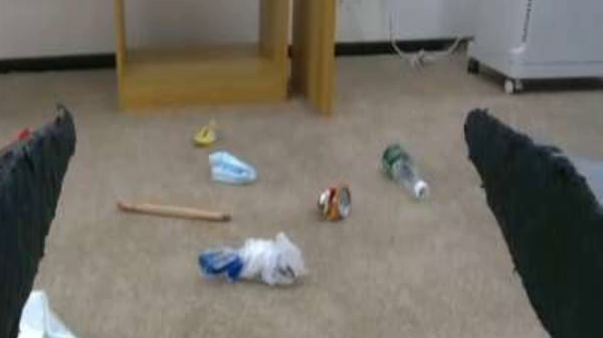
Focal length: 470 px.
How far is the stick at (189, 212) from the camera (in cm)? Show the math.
Actual size ≈ 26.2 cm
Endpoints: (118, 206), (231, 217)
Size in the image = √((231 − 118)² + (217 − 206)²) = 114 px
Distance from the camera = focal length × actual size / size in the image = 470 × 26.2 / 114 = 108.0 cm
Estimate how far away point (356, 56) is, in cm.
223.6
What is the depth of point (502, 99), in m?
1.726
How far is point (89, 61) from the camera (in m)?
2.015
